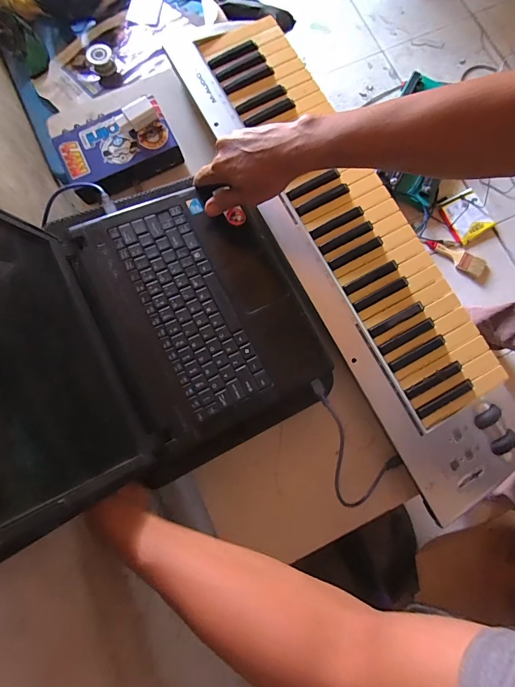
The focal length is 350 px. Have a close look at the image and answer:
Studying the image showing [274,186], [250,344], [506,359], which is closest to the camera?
[274,186]

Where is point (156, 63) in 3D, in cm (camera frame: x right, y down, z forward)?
(-21.8, -60.7, 73.9)

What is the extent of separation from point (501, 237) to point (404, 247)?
3.023ft

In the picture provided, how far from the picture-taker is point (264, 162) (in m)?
0.36

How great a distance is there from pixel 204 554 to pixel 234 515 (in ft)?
0.63

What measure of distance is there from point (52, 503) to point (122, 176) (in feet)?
1.58

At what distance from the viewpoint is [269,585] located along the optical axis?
294 millimetres

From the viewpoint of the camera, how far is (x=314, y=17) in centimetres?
126.1

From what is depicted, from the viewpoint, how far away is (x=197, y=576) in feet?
0.97

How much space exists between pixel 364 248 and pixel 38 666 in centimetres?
51.6

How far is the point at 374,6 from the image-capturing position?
1273 mm

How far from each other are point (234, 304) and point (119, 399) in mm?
167

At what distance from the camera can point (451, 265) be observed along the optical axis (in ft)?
3.70

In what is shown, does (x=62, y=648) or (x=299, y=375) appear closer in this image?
(x=62, y=648)

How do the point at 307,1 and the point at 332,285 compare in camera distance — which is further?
the point at 307,1

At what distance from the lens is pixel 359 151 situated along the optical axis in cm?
33.6

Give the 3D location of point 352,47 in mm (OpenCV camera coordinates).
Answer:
(382, -1190, 1325)

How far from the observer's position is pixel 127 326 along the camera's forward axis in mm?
412

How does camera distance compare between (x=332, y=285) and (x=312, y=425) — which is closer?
(x=332, y=285)

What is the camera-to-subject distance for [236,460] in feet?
1.71

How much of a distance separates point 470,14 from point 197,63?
56.33 inches

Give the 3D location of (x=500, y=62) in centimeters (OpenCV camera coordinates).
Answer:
(91.9, -106.2, 122.0)

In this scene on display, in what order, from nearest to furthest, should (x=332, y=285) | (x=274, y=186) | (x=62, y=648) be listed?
(x=62, y=648), (x=274, y=186), (x=332, y=285)
